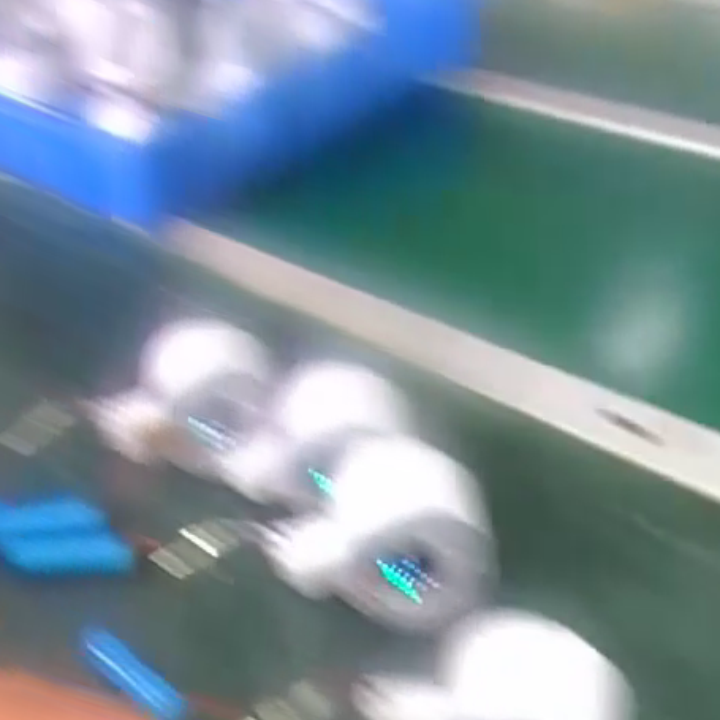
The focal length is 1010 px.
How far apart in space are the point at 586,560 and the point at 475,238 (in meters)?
0.58

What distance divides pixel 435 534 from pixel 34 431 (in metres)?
0.19

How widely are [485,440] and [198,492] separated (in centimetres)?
14.8

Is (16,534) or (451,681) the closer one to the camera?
(451,681)

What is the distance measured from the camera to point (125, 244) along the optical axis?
63.8 centimetres

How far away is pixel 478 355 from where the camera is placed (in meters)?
0.55

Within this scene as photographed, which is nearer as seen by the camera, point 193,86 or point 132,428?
point 132,428

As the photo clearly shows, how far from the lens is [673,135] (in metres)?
0.77

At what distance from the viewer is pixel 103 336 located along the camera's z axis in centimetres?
57.1

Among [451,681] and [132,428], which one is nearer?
[451,681]

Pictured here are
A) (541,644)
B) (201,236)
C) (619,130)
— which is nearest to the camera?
(541,644)

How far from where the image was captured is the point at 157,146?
2.184 ft

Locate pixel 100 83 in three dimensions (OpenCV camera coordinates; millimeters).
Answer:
(-174, -186, 677)

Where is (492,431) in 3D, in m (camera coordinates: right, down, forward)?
(0.068, 0.037, 0.517)

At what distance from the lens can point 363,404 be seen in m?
0.45

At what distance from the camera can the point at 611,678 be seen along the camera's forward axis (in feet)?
1.09

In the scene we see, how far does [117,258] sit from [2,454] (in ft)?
0.57

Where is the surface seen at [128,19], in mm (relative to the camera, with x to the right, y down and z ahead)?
(-157, -231, 686)

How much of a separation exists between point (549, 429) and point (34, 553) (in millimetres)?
258

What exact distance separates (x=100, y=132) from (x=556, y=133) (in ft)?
1.24

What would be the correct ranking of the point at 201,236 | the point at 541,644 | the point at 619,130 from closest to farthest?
the point at 541,644 → the point at 201,236 → the point at 619,130

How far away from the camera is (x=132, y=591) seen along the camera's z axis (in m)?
0.42

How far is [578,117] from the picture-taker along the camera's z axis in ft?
2.64
